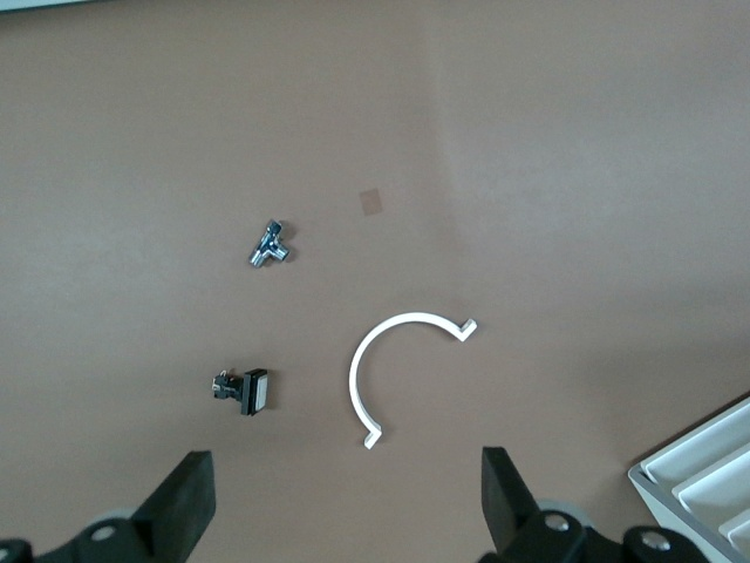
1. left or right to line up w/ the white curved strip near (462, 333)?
right
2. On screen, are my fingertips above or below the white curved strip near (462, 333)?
below
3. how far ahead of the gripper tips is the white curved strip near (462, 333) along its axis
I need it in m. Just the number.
0.371
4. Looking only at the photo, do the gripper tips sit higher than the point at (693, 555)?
yes
